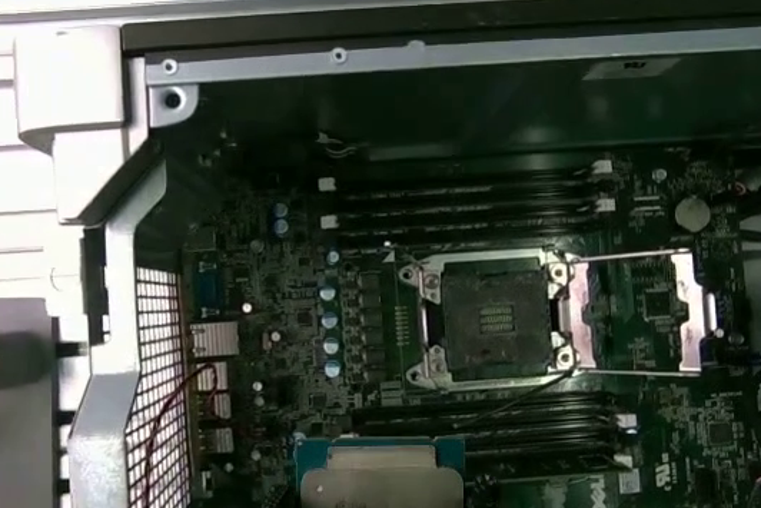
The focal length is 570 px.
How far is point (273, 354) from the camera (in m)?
0.313
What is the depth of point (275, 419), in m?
0.311
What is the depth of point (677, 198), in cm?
31.8
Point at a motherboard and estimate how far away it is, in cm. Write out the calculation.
Pixel: (544, 315)
Opposite edges: (199, 382), (746, 370)
Size in the image = sqrt((746 - 199)**2 + (382 - 370)**2) = 547 px
True size ~ 30.0 cm
Distance = focal length * true size / size in the image = 570 * 30.0 / 547 = 31.3 cm
